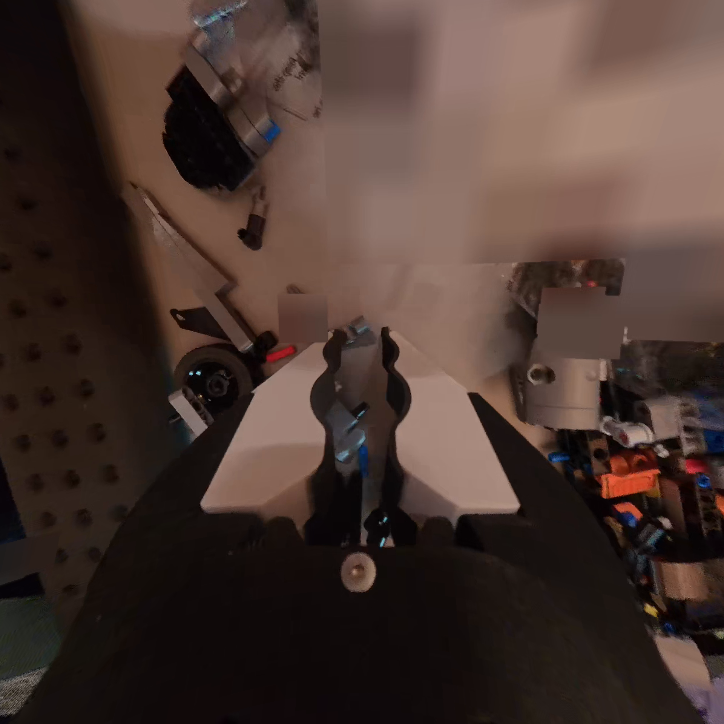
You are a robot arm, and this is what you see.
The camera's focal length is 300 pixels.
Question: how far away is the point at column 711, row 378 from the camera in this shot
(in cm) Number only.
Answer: 10.1

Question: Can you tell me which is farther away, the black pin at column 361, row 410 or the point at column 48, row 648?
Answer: point at column 48, row 648

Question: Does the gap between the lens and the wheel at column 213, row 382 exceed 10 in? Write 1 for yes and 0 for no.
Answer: 0

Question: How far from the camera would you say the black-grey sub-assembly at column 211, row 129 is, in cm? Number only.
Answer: 13.8

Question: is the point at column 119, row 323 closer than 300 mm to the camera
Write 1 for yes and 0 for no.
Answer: 1

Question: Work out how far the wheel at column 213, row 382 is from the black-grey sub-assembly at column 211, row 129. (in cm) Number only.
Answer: 11.8

